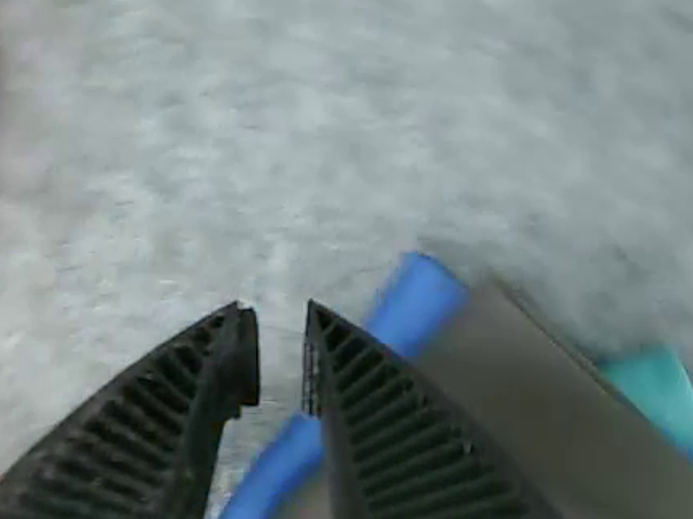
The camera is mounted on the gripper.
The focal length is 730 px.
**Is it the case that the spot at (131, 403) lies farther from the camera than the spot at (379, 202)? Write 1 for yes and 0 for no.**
0

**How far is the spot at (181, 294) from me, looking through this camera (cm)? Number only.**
24.0

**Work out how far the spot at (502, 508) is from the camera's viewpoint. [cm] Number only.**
9.0

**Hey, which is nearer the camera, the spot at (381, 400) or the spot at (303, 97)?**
spot at (381, 400)

